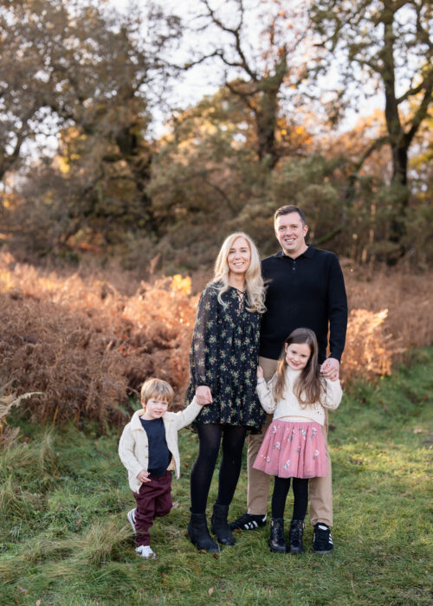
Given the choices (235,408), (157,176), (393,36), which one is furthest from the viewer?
(157,176)

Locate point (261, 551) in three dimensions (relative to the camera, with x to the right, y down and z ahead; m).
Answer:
(0.28, 1.58, 3.45)

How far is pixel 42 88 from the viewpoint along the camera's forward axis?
14.3 metres

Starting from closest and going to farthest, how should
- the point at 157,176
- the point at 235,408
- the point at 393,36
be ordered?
the point at 235,408 → the point at 393,36 → the point at 157,176

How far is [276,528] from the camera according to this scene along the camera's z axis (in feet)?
11.5

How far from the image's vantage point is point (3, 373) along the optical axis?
516cm

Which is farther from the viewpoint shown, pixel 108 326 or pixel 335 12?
pixel 335 12

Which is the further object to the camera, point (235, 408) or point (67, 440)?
point (67, 440)

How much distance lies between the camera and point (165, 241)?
1437 cm

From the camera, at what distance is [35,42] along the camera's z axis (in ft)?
45.7

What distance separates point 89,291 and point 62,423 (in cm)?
345

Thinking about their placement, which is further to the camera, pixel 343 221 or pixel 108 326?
pixel 343 221

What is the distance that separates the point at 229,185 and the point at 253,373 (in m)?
11.6

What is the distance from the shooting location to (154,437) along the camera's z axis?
3.38 m

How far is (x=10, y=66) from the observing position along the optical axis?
13.6 metres

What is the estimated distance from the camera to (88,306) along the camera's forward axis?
7.09m

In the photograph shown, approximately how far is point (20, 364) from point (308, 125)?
14.2 metres

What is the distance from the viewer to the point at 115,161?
16.0 metres

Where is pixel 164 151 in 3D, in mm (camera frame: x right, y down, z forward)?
(-1340, -3931, 14148)

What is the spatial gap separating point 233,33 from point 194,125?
2684 mm

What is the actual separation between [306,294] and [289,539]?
160cm

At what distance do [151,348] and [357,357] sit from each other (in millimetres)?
2734

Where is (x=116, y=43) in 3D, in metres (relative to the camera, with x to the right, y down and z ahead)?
(-2.59, -6.71, 14.07)
